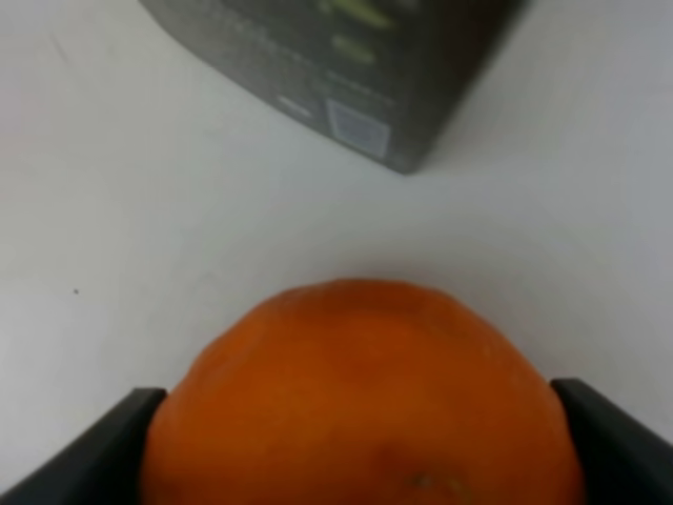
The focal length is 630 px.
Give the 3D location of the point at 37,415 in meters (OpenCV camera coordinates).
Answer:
(-0.070, 0.037, 0.150)

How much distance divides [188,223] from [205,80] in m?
0.03

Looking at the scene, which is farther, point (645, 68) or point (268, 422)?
point (645, 68)

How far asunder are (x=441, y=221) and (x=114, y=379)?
0.281ft

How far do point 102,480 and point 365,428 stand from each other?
4.4 cm

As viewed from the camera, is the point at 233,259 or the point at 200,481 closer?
the point at 200,481

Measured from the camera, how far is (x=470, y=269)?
0.492 ft

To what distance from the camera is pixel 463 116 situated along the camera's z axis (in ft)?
0.50

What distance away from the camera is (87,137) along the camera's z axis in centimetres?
15.2

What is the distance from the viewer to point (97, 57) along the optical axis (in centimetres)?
15.2

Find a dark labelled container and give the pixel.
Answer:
(347,64)

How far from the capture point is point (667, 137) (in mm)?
151

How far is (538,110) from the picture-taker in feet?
0.50

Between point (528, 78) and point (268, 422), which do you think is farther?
point (528, 78)

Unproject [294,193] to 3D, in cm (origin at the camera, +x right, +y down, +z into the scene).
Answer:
(-0.9, -1.5, 15.1)

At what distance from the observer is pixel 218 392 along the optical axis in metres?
0.09

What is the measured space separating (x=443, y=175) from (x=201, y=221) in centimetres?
5.9

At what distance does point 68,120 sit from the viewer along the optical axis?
0.15m
